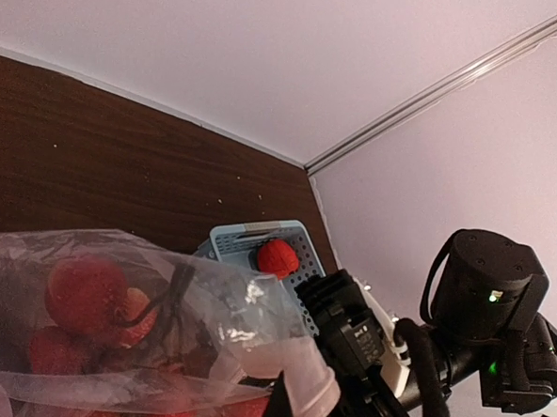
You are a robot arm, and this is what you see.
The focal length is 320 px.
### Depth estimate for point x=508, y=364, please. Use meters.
0.157 m.

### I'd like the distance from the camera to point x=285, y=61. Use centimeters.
52.9 cm.

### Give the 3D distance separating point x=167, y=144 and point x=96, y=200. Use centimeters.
17.6 cm.

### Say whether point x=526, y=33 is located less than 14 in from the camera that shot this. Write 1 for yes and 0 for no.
0

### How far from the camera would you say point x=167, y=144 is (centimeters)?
49.2 cm.

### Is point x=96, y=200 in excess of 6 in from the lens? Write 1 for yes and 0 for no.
1

